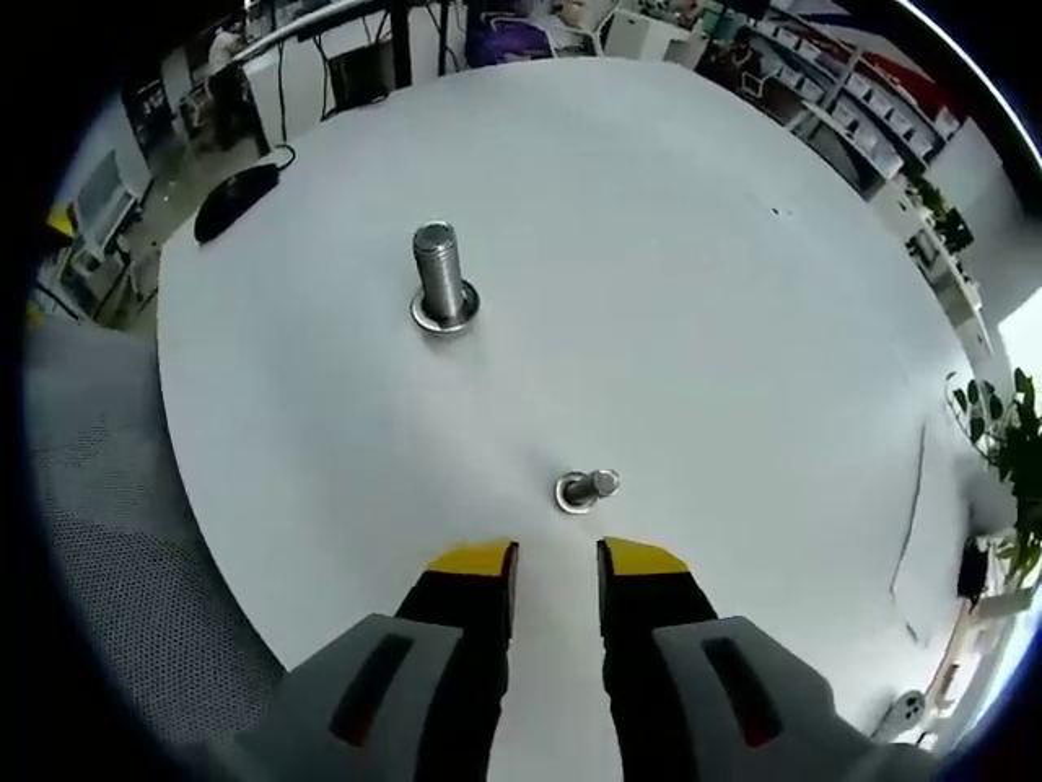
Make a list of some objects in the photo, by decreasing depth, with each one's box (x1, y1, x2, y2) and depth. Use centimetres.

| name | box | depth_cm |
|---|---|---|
| silver metal bolt | [410, 222, 480, 334] | 16.4 |
| silver metal bolt | [554, 469, 620, 515] | 14.8 |

